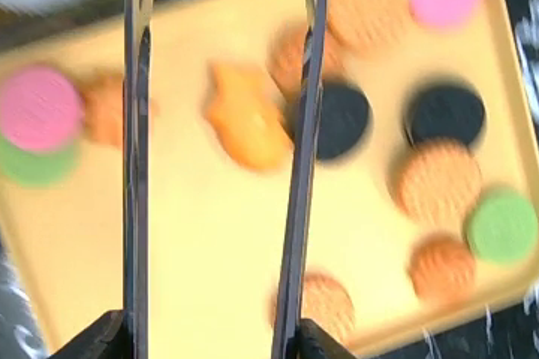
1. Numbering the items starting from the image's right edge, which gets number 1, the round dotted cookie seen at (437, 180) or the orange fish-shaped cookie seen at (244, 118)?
the round dotted cookie
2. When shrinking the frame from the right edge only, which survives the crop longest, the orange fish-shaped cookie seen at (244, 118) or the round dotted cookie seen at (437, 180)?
the orange fish-shaped cookie
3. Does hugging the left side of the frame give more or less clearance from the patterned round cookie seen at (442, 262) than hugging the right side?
more
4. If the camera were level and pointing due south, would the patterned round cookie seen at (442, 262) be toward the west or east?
west
